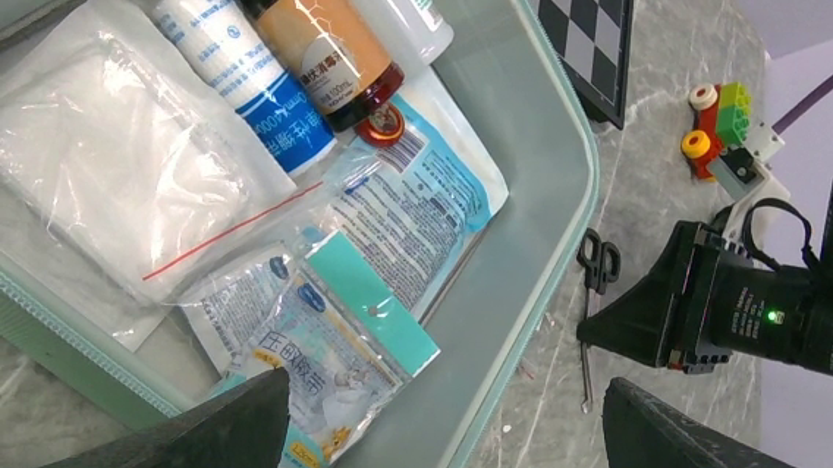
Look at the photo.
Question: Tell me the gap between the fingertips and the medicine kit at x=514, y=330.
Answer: 131 millimeters

